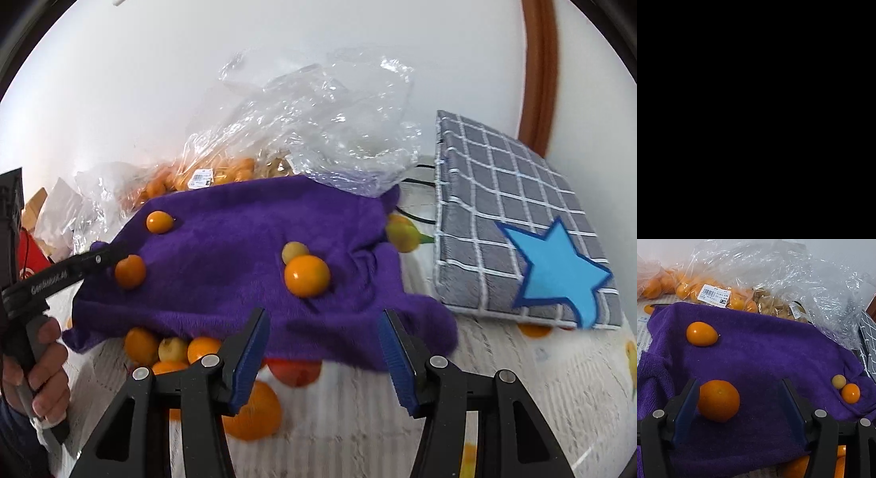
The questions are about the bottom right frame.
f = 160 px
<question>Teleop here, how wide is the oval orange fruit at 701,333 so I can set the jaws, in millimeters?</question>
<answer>about 44 mm</answer>
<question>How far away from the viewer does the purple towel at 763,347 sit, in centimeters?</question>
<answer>about 25.7 cm</answer>
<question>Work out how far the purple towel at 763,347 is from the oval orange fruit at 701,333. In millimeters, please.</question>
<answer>about 104 mm</answer>
